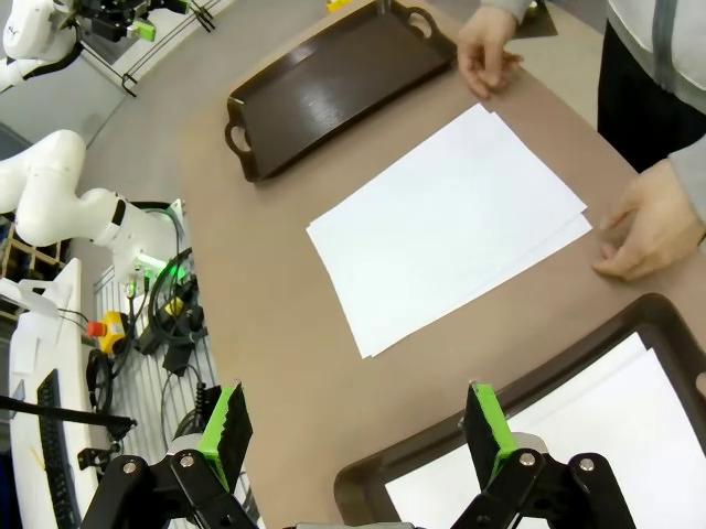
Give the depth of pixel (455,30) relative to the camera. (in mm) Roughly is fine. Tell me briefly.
It's 568 mm away.
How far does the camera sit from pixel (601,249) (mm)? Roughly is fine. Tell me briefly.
Its depth is about 366 mm.
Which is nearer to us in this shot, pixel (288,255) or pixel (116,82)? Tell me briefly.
The closer one is pixel (288,255).
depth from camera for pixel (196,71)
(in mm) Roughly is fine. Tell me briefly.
Somewhere near 2959 mm.
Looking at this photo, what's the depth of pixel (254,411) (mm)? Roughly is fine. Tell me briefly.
The camera is 474 mm from pixel (254,411).
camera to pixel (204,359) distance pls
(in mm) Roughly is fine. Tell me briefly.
719 mm, roughly.
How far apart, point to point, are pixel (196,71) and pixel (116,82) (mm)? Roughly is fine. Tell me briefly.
I get 1410 mm.
